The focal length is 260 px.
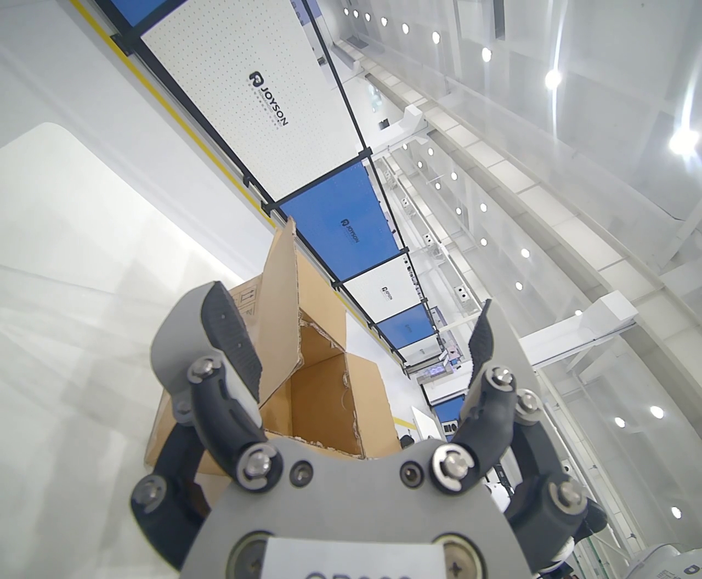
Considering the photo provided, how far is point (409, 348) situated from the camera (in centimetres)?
557.0

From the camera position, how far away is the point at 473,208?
677.7 cm

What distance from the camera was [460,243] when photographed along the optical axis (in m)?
7.27

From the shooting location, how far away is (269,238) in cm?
237.5

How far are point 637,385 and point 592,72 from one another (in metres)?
5.30

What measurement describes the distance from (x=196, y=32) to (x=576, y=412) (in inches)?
336.61

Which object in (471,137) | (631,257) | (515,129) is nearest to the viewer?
(631,257)

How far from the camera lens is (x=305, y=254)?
3.10m

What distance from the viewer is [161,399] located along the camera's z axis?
34.5cm

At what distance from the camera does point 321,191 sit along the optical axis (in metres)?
2.58

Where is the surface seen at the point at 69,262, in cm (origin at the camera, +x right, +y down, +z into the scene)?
(-35.8, -3.4, 30.3)

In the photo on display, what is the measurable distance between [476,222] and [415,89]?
4.00 metres

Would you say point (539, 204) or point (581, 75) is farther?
point (539, 204)

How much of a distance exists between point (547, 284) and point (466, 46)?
5142mm

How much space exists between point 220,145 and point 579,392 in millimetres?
8128

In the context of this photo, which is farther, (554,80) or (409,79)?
(409,79)

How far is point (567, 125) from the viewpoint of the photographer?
3.94 m

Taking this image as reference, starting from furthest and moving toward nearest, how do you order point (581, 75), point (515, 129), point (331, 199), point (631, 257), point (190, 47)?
point (515, 129)
point (631, 257)
point (581, 75)
point (331, 199)
point (190, 47)

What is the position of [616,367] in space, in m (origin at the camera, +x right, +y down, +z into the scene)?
(5.088, 1.521, 4.796)

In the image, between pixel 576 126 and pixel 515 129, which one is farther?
pixel 515 129

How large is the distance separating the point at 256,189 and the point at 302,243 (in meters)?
0.75

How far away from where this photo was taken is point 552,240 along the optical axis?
16.741ft

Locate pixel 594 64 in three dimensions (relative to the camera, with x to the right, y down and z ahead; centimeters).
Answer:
(316.0, -300.6, 305.0)
